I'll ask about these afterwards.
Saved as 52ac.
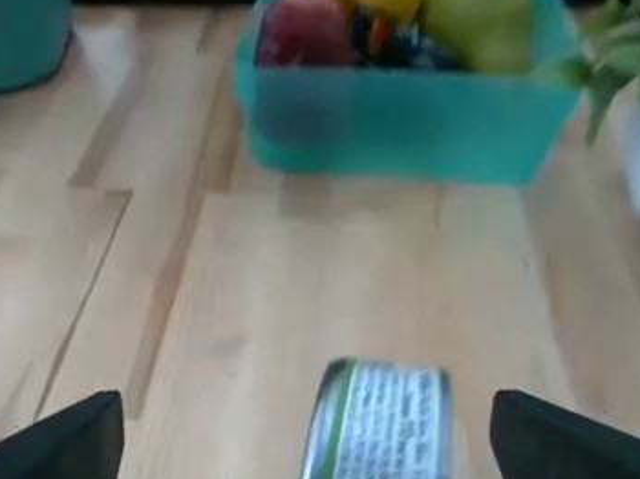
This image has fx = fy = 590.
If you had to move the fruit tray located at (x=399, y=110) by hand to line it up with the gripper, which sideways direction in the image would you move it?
left
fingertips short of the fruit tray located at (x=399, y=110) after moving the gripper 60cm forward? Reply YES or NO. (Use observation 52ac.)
NO
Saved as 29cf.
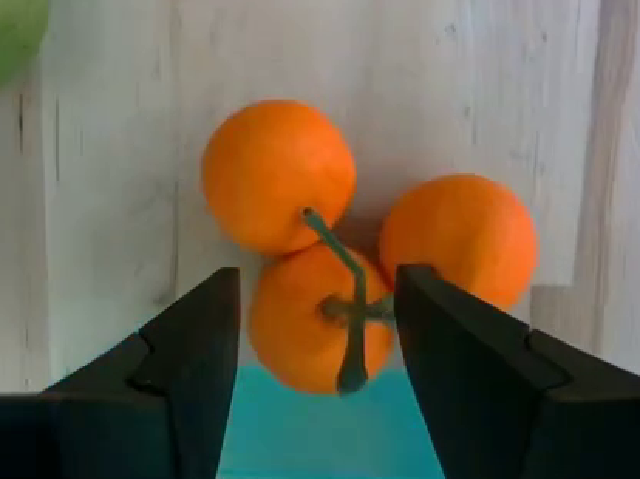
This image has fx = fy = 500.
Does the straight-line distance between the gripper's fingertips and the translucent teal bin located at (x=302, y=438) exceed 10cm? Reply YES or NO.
NO
